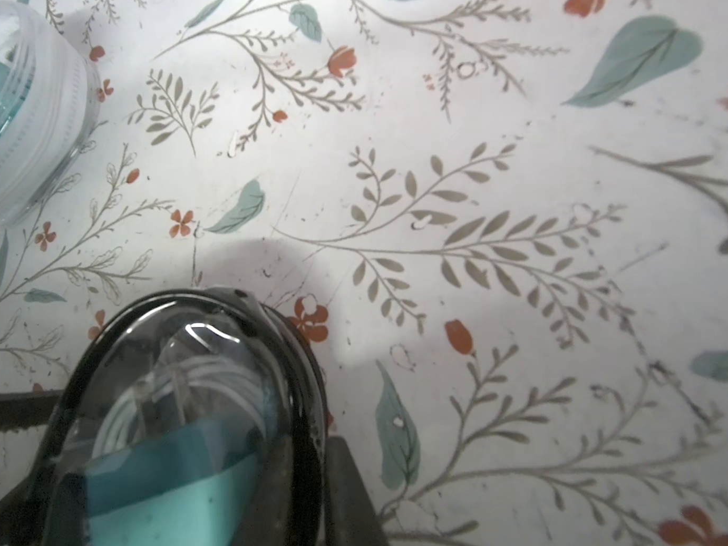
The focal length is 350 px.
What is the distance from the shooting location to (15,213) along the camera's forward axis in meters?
0.15

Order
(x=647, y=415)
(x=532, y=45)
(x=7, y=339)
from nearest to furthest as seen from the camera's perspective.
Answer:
1. (x=647, y=415)
2. (x=532, y=45)
3. (x=7, y=339)

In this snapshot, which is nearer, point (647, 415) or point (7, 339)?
point (647, 415)

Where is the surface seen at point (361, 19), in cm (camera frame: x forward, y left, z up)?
(13.6, 0.2, 9.3)

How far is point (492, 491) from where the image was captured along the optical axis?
102mm

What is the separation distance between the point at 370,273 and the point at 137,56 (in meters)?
0.16

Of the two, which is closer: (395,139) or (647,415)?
(647,415)

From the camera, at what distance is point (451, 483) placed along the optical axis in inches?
4.10

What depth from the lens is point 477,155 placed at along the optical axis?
0.12 metres

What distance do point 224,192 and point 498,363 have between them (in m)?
0.11

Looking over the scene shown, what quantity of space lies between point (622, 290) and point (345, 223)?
0.257 ft

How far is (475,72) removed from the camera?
0.404 ft

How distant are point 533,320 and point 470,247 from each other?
25 mm

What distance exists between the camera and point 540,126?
0.12 metres

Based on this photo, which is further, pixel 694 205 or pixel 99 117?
pixel 99 117

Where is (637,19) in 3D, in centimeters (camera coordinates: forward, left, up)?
(11.6, -7.9, 7.0)

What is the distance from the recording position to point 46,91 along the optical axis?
138mm

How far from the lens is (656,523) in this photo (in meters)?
0.10

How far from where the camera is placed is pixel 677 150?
10.8 cm

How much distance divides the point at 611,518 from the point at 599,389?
2.8cm

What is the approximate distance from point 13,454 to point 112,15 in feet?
0.70

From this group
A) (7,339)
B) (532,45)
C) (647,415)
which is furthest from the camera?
(7,339)

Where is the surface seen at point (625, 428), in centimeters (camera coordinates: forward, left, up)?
(10.0, -6.3, -3.5)
